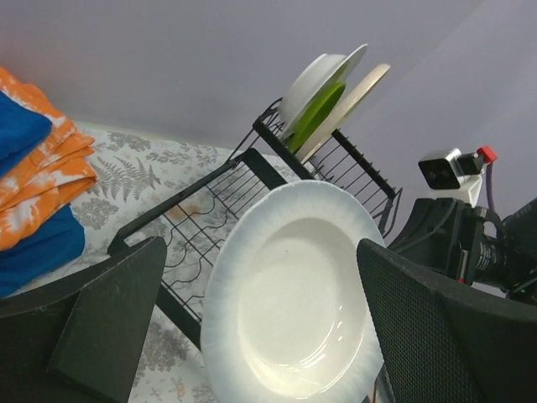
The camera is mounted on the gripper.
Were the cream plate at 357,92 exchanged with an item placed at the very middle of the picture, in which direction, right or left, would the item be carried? right
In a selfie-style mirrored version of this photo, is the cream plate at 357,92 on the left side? yes
